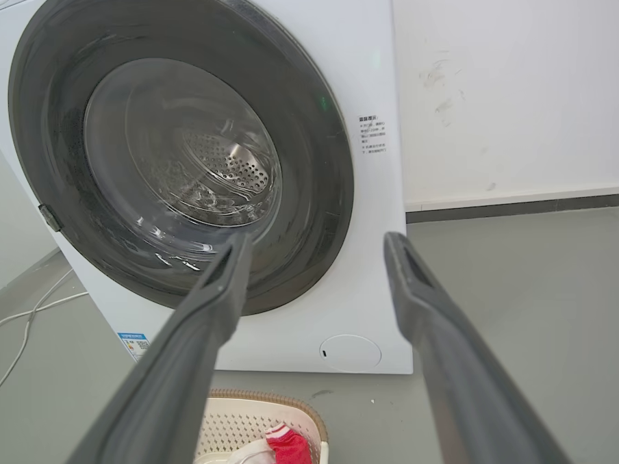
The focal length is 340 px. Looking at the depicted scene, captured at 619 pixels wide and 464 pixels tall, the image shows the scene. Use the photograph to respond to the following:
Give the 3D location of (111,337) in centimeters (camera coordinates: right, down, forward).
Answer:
(-54.8, 29.3, 93.3)

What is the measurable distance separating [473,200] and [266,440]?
0.867 m

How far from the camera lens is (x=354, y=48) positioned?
36.2 centimetres

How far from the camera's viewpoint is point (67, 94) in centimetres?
43.2

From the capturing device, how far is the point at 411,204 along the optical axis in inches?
42.58

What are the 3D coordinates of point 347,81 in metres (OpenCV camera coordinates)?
(0.043, -0.173, 0.380)

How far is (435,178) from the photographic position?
1.022 metres

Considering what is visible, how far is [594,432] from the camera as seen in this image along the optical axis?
0.523 m

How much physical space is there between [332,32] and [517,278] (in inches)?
29.83

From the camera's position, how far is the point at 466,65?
2.790ft

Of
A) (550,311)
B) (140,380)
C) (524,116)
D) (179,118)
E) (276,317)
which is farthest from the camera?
(524,116)

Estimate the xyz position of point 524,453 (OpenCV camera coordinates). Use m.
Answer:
(0.034, 0.035, 0.052)

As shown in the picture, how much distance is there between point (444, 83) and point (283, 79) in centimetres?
69.4

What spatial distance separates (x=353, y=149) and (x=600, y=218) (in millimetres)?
949

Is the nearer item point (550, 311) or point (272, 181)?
point (272, 181)

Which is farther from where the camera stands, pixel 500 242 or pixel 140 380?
pixel 500 242

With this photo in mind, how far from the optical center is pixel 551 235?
3.078 feet

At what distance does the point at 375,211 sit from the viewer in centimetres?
46.4

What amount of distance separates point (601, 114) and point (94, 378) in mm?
1472

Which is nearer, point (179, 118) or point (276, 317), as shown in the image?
point (179, 118)

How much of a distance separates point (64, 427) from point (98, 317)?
0.360 metres

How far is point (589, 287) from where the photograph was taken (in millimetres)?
760

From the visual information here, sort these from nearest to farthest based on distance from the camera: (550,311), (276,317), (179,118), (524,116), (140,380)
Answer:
(140,380) < (179,118) < (276,317) < (550,311) < (524,116)
